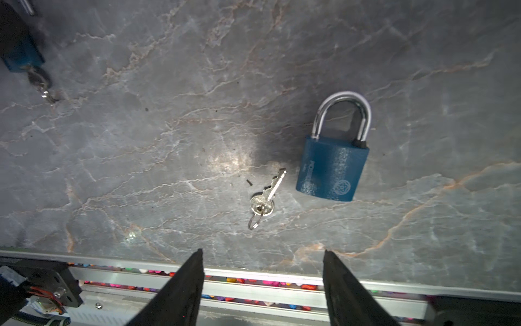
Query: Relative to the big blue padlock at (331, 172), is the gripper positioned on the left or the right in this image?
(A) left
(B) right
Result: A
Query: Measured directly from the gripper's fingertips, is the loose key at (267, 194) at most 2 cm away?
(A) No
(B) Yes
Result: A
